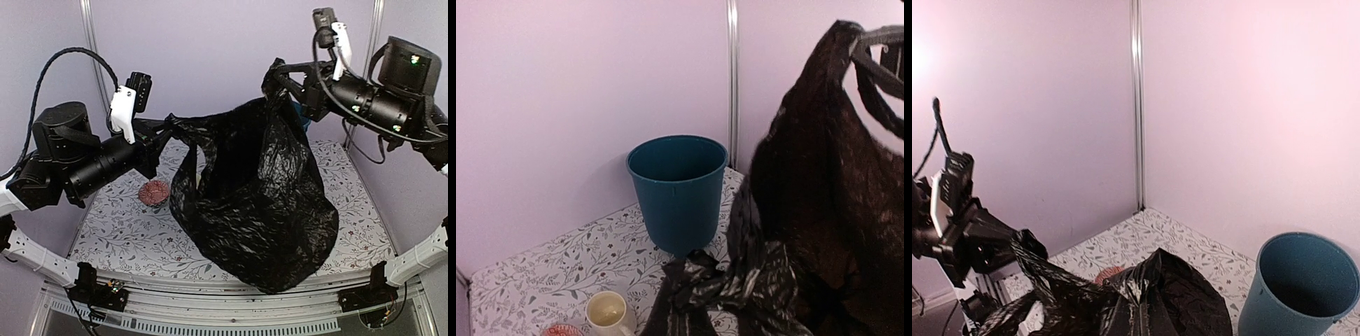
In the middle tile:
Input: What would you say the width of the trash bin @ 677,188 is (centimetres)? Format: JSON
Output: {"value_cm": 20.6}
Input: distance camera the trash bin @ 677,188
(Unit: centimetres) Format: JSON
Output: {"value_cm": 47.7}
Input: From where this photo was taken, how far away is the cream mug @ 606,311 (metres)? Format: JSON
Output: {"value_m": 0.458}
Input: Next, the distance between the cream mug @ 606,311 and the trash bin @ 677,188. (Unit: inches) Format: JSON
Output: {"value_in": 13.0}
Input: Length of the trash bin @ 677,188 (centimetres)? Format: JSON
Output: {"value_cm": 32.2}
